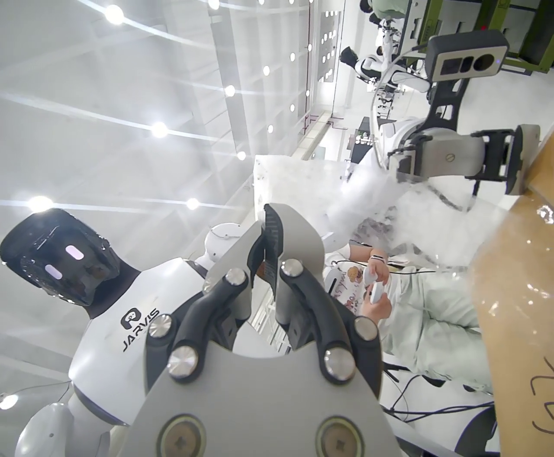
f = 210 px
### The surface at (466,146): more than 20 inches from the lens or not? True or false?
false

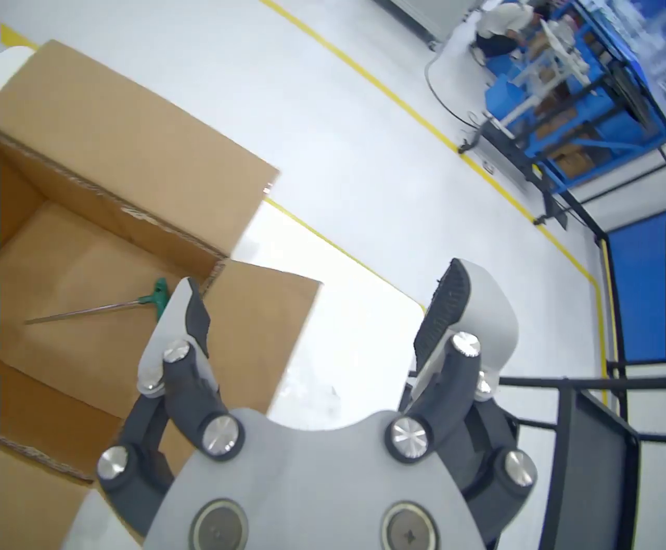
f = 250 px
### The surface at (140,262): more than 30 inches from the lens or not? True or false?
false

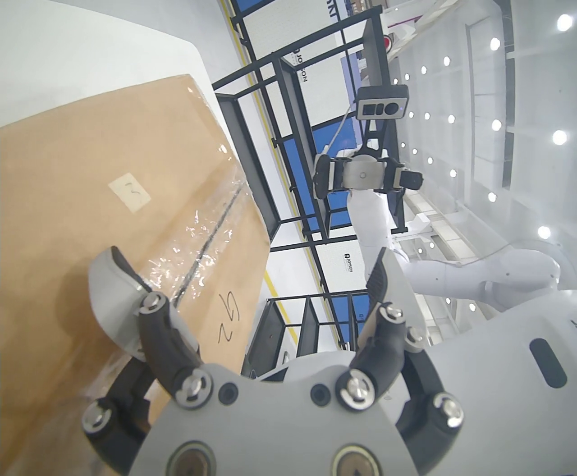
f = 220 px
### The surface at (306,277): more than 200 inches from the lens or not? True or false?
false

